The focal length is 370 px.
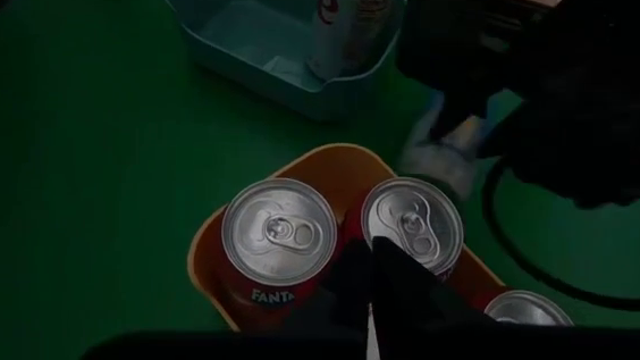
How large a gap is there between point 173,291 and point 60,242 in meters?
0.092

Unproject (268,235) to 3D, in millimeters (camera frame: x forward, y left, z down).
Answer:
(168, 23, 25)

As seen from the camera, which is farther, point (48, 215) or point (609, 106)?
point (48, 215)

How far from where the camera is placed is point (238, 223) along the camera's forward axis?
0.170 m

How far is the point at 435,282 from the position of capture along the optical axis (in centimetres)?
7.4

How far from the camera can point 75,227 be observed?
0.913 feet

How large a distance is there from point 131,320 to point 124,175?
0.118m

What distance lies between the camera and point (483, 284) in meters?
0.227

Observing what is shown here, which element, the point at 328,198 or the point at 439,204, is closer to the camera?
the point at 439,204

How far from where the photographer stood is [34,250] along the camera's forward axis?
0.874 feet

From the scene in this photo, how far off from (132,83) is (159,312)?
0.217 meters

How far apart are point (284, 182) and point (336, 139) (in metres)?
0.182

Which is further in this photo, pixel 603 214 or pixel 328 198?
pixel 603 214

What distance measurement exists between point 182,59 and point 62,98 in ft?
0.367

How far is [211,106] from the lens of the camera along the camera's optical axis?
35.3cm

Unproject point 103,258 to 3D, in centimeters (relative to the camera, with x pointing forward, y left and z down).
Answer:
(27.1, 16.0, 5.8)

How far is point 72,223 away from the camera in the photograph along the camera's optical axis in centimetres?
28.0

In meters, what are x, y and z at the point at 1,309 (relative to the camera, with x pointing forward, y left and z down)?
(0.245, 0.213, 0.087)

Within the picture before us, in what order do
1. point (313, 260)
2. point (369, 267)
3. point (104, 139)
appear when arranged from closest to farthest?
point (369, 267) → point (313, 260) → point (104, 139)

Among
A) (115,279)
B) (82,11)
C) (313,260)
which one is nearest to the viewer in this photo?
(313,260)

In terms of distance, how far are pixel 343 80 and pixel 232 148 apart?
116 millimetres

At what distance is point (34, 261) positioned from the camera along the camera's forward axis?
0.861ft

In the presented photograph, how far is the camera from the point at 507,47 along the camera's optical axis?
0.709 ft
